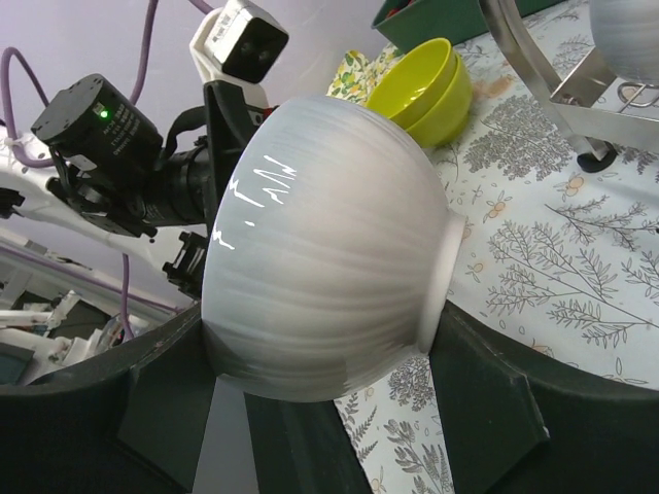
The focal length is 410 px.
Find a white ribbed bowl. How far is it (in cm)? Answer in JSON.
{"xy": [333, 252], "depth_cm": 11.3}
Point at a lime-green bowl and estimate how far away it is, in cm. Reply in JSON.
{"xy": [417, 81], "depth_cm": 46.0}
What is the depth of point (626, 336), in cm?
22.0
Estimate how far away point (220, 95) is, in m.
0.21
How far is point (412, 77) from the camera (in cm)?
46.1
